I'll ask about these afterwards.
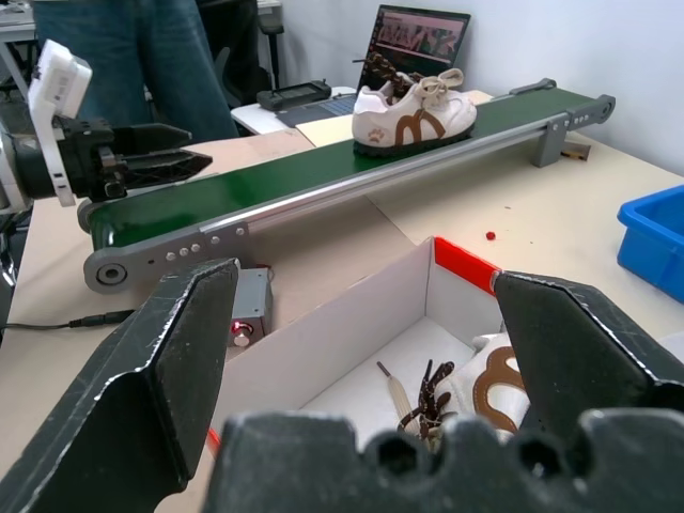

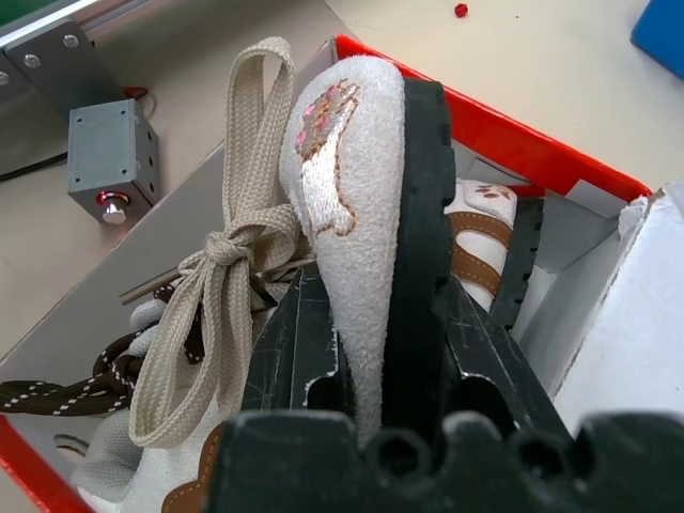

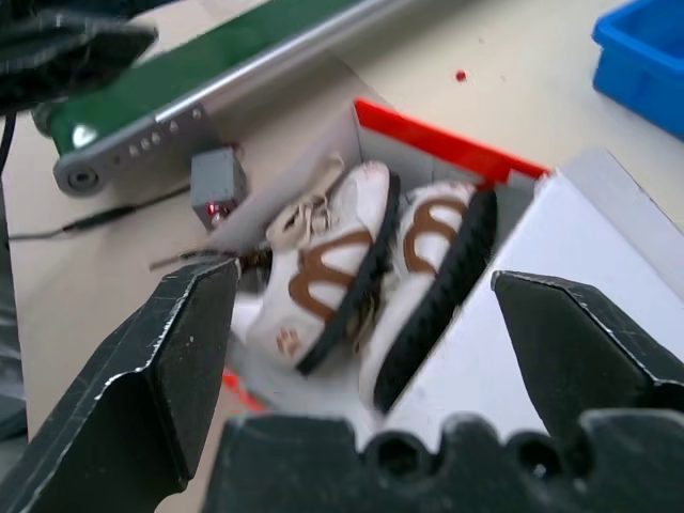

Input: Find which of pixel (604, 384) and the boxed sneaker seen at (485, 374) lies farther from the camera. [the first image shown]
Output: The boxed sneaker seen at (485, 374).
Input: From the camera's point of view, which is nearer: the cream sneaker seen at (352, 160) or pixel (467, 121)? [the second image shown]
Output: The cream sneaker seen at (352, 160).
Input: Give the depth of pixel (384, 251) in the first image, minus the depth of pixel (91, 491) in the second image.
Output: 12.8 inches.
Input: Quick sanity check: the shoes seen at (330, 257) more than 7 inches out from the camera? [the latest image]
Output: Yep.
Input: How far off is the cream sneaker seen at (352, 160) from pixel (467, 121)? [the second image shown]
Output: ~4.9 inches.
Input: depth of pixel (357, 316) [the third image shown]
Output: ~10.5 inches.
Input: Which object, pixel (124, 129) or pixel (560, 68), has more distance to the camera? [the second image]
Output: Pixel (560, 68).
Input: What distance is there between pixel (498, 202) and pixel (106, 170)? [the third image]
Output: ~12.2 inches.
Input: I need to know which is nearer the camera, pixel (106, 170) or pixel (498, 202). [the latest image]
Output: Pixel (498, 202).
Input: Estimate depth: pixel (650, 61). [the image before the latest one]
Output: ~11.3 inches.
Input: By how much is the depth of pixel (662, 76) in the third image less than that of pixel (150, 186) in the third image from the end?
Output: 3.6 inches.
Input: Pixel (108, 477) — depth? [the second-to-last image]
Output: ~4.6 inches.
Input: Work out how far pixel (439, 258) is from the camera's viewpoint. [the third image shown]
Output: ~9.3 inches.
